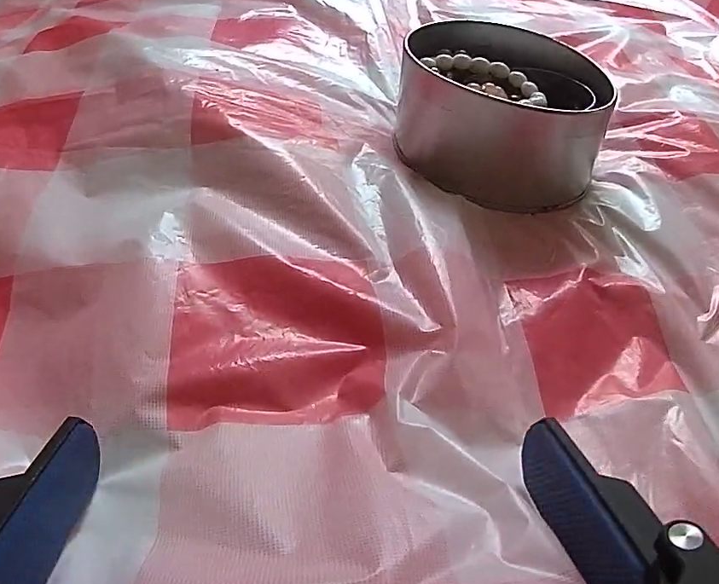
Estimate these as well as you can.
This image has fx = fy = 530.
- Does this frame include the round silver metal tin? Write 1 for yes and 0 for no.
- 1
